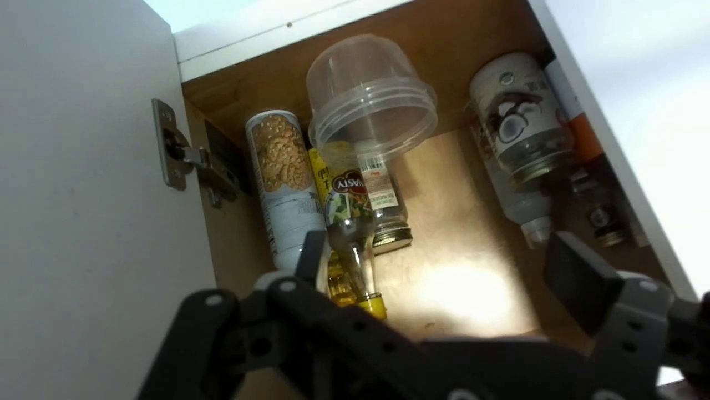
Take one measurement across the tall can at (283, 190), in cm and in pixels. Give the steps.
Actual span ~ 5.5 cm
Edge pixels: (259, 196), (314, 183)
Apparent span = sqrt((314 - 259)**2 + (196 - 183)**2) = 57 px
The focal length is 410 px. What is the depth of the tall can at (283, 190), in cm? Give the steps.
Distance = focal length * actual span / apparent span = 410 * 5.5 / 57 = 39.6 cm
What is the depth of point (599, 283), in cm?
12.5
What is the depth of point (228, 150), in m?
0.415
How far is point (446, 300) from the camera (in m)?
0.533
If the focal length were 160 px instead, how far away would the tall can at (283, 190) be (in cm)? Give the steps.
Distance = focal length * actual span / apparent span = 160 * 5.5 / 57 = 15.4 cm
